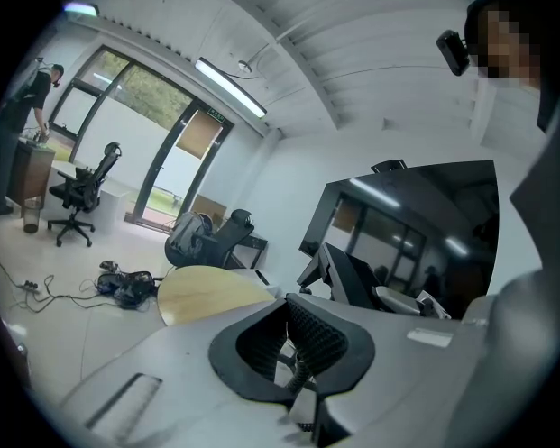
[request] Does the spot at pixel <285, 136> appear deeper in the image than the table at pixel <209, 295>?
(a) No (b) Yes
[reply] b
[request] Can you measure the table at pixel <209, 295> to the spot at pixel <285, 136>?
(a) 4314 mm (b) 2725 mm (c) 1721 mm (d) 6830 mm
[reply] b
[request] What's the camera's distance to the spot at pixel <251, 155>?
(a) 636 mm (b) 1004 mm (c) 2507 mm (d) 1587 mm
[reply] c
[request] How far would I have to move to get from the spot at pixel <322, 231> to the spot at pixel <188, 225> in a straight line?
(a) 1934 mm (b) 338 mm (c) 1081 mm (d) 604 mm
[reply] c
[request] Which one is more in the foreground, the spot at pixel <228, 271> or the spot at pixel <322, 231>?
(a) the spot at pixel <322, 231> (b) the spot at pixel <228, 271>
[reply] b
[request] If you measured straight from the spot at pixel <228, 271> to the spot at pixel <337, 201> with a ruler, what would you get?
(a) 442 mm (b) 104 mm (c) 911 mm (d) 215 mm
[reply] c
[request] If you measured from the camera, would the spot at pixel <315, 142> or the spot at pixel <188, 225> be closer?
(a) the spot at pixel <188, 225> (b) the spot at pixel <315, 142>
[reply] a
